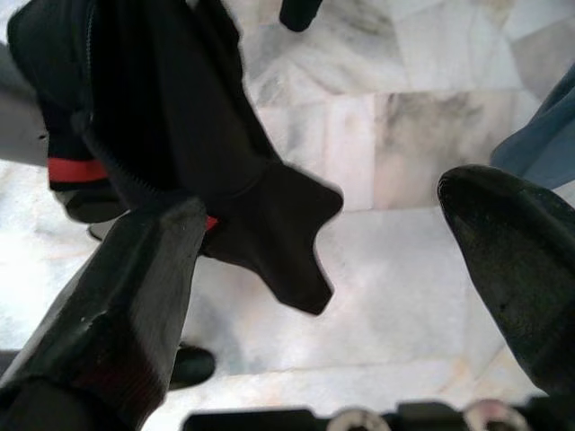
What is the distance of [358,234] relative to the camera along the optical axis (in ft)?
2.46

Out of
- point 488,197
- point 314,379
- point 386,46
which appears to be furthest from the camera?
point 386,46

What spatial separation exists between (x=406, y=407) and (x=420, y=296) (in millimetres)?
712

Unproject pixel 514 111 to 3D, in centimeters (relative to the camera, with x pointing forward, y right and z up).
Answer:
(85.2, 53.7, 23.3)

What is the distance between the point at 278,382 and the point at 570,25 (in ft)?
3.65

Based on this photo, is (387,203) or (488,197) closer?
(488,197)

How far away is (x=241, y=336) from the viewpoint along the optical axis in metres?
0.68

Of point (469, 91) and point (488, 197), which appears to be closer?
point (488, 197)

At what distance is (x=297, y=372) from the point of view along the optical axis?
0.67 metres

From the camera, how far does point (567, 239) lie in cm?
6.3

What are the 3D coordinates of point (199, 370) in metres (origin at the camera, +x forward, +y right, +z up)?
(0.639, -0.158, -0.285)

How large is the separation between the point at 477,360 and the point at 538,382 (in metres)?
0.73

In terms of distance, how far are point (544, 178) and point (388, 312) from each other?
0.36 metres

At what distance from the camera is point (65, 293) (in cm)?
6.2

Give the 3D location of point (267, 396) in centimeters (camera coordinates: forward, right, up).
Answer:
(65.1, -3.8, -33.8)

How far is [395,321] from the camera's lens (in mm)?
701

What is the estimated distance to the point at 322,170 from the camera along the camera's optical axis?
0.79 metres

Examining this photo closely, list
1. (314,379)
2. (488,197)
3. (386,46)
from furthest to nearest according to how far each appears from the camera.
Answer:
(386,46) → (314,379) → (488,197)

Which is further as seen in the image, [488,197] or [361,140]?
[361,140]

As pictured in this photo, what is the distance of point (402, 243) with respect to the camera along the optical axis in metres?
0.75

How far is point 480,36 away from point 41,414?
110.7 centimetres

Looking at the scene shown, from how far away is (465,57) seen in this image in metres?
0.89

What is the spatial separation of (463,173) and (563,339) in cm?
4.4
